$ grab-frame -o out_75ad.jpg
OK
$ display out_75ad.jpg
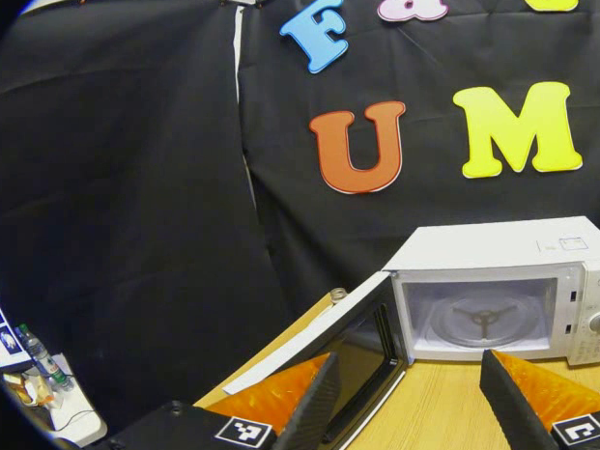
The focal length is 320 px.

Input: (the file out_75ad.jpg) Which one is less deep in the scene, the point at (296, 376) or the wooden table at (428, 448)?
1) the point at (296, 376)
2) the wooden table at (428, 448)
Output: 1
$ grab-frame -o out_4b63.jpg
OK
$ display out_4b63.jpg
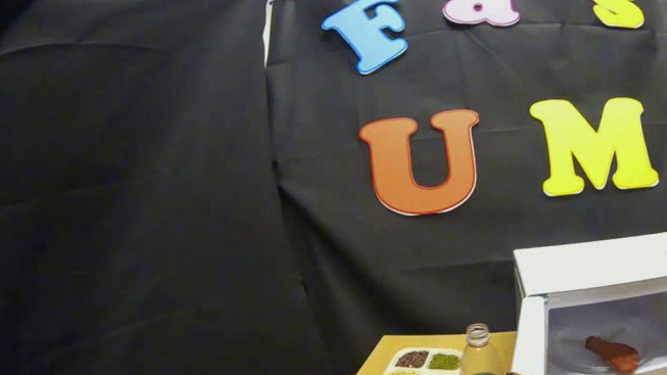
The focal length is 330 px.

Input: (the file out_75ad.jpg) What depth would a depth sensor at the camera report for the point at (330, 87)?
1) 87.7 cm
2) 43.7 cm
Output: 1
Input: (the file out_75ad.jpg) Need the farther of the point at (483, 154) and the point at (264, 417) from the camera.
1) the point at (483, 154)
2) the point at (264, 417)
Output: 1
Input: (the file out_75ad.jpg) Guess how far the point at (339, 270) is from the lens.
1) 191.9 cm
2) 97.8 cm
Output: 2
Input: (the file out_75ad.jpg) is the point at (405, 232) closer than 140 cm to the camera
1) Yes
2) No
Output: 1
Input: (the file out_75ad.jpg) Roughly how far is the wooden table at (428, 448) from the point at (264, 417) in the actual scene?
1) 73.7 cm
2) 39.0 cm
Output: 2
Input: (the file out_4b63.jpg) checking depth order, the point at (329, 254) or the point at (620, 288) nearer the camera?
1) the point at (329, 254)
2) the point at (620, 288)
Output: 2
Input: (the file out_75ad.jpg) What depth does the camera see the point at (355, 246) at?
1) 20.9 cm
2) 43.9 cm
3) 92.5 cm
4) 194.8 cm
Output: 3
